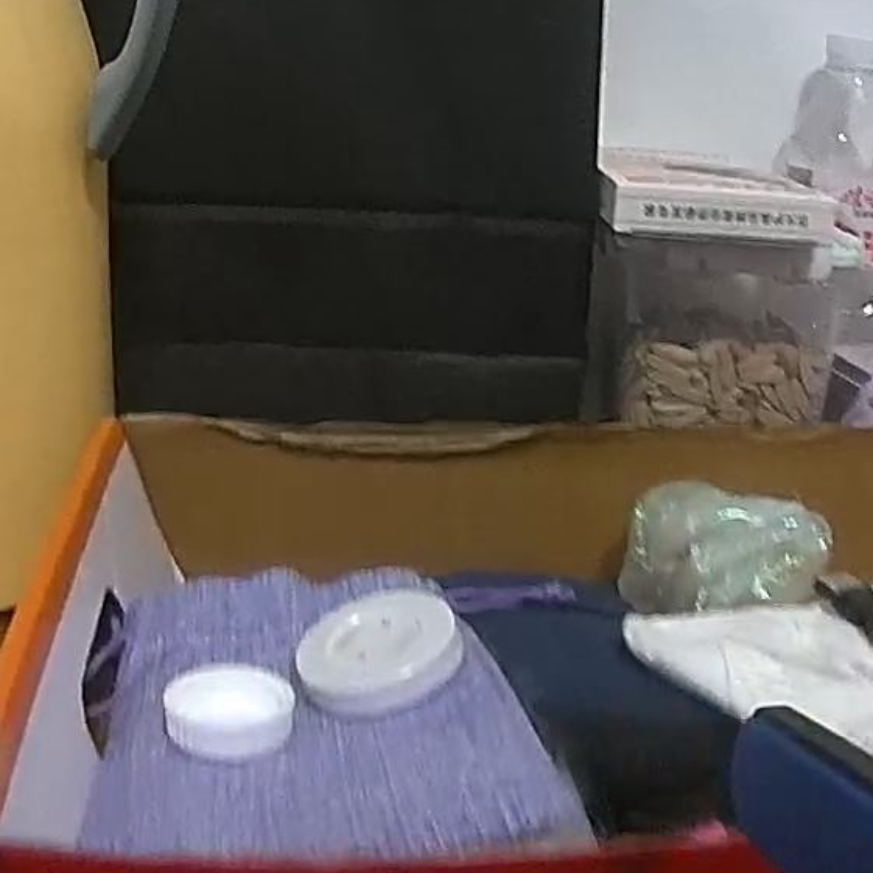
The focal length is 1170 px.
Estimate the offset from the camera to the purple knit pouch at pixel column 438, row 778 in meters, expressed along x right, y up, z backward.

[0.015, -0.071, -0.230]

